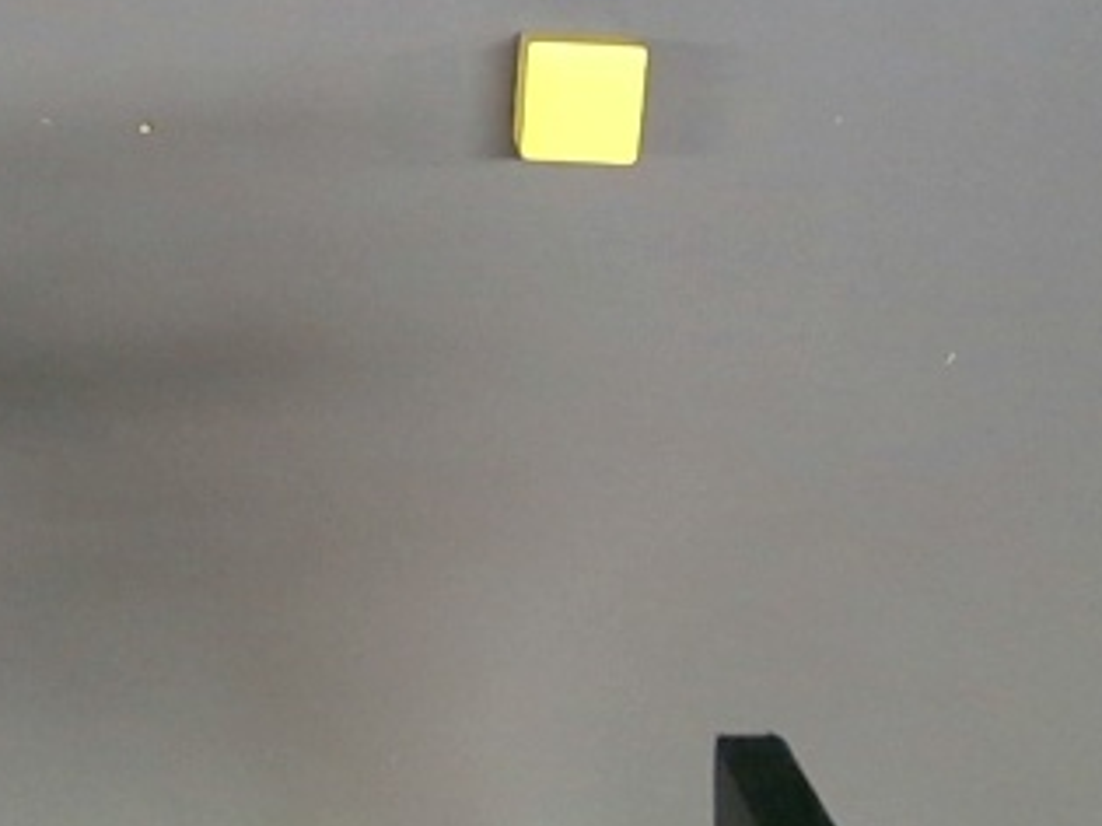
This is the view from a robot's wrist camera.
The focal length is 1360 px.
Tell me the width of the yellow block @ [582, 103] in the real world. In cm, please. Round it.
about 6 centimeters
